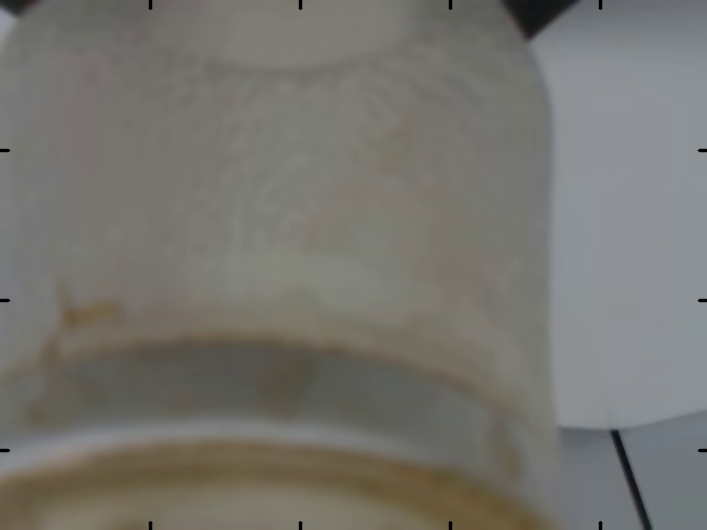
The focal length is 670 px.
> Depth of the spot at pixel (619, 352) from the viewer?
about 306 mm
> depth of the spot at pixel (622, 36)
about 195 mm
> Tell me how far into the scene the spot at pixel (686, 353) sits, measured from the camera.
about 303 mm
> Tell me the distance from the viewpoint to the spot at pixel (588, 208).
about 244 mm
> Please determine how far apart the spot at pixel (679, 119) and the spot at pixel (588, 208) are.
about 43 mm
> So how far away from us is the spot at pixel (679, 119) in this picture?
about 213 mm
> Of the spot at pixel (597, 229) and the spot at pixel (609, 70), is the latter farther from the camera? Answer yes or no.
no
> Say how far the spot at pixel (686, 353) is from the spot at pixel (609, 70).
about 157 mm
